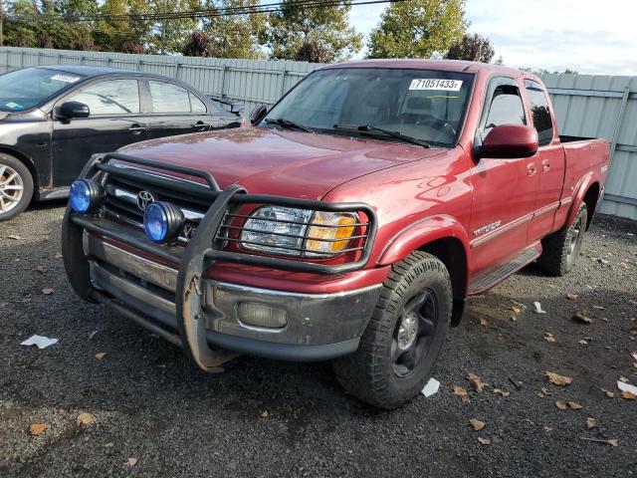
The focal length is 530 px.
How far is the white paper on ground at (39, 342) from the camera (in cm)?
328.5
